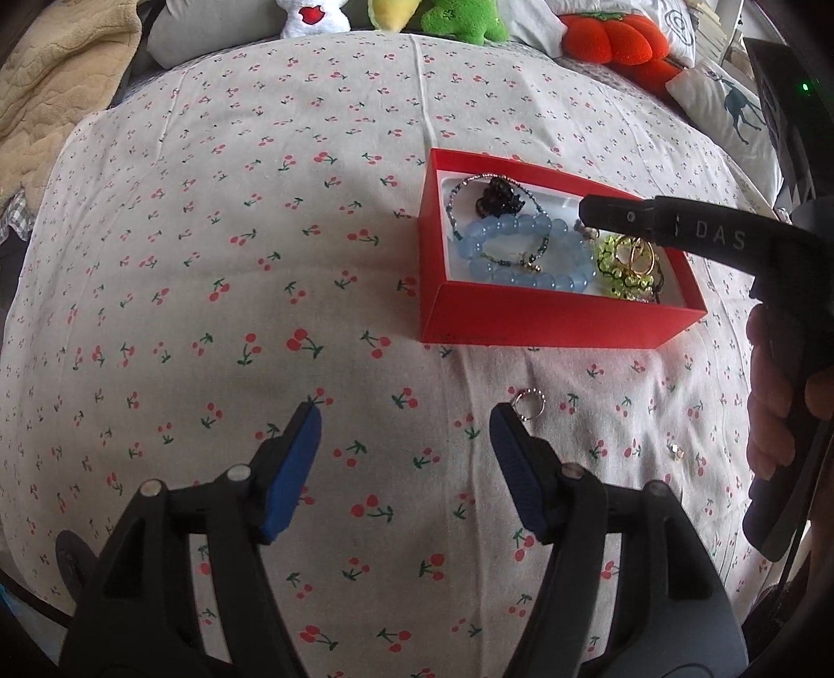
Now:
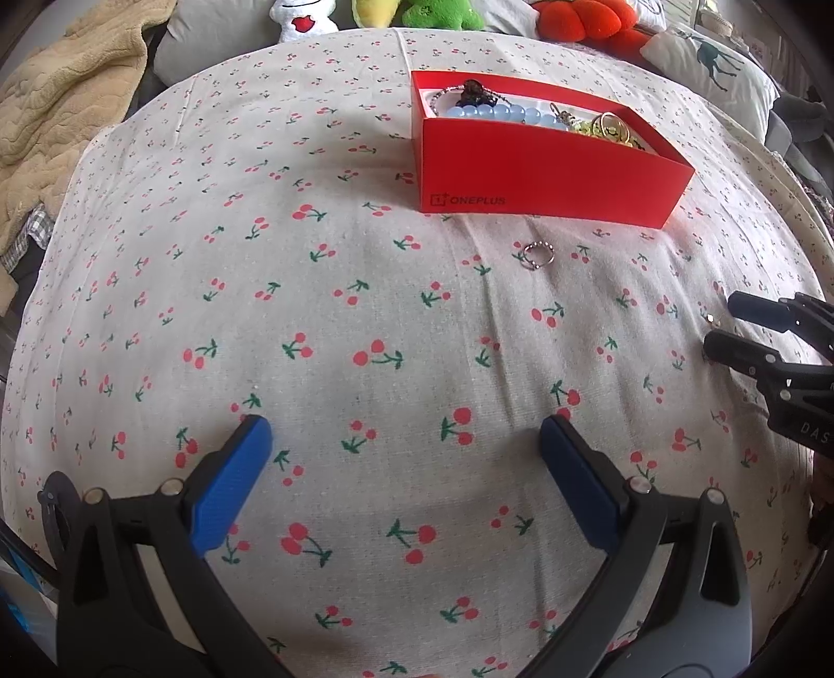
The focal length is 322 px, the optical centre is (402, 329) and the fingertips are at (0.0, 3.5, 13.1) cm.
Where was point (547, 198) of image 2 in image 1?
[551, 339]
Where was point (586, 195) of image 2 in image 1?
[589, 331]
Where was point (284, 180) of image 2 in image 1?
[275, 275]
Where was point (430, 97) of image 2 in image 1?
[449, 191]
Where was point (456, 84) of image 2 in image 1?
[480, 171]
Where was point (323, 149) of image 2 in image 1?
[318, 228]
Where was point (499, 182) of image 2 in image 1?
[507, 330]
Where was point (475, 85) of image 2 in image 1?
[500, 185]
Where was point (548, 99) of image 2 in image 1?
[575, 194]
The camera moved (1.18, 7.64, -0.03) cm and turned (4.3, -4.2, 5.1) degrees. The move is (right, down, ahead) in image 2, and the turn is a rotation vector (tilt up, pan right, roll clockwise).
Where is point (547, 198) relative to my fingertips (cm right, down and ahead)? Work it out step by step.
Match in image 1: (551, 339)
Lens distortion: too large to triangulate
Depth by eye ~ 14.4 cm
Right of the camera ~ 7.5 cm
Down from the camera ~ -6.7 cm
Offset = (right, down, depth) - fingertips = (7.5, -6.7, 14.4) - (0.0, 3.5, 13.1) = (7.5, -10.2, 1.3) cm
If I closed now, would that point be between the fingertips? no
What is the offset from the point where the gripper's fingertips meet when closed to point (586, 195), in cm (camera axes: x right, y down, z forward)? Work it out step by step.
Match in image 1: (589, 331)
Lens distortion: too large to triangulate
Depth by eye ~ 13.8 cm
Right of the camera ~ 9.6 cm
Down from the camera ~ -7.0 cm
Offset = (right, down, depth) - fingertips = (9.6, -7.0, 13.8) - (0.0, 3.5, 13.1) = (9.6, -10.5, 0.7) cm
If I closed now, would that point be between the fingertips? no
